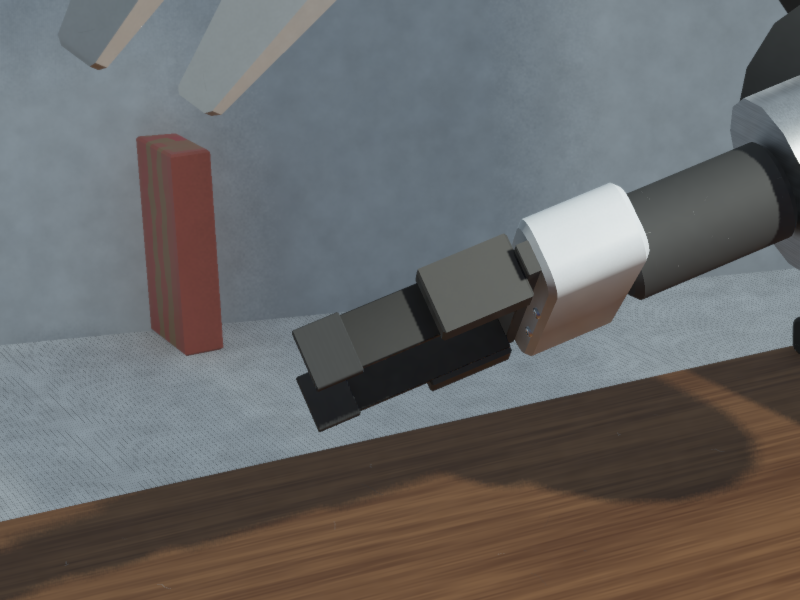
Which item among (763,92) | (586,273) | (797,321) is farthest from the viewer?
(797,321)

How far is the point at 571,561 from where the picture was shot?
1.013m

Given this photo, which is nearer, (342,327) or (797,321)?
(342,327)

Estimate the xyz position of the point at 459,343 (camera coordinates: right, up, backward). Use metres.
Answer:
(0.027, -0.020, -0.890)

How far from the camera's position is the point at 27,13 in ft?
10.377

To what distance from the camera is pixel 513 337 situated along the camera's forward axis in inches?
35.50

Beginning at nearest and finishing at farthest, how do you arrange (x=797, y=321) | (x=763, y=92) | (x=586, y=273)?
(x=586, y=273) → (x=763, y=92) → (x=797, y=321)

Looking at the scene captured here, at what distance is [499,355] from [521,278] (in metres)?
0.103

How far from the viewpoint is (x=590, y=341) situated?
3221 millimetres

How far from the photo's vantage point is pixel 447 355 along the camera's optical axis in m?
0.889

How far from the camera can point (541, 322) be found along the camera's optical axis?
84.0 cm

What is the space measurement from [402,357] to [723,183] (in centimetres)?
16.3

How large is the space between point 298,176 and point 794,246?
2.486 m

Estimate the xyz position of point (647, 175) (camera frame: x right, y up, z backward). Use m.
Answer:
(0.434, 0.218, -3.453)

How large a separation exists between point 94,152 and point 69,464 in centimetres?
65.7

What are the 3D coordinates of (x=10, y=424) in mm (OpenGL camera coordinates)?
(-585, -187, -2959)

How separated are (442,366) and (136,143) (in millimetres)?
2432

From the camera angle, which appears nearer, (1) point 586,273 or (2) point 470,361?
(1) point 586,273

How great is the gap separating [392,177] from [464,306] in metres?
2.582

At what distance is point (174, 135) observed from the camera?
10.671 feet

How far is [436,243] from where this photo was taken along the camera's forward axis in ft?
11.200

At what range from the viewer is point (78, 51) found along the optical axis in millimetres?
455
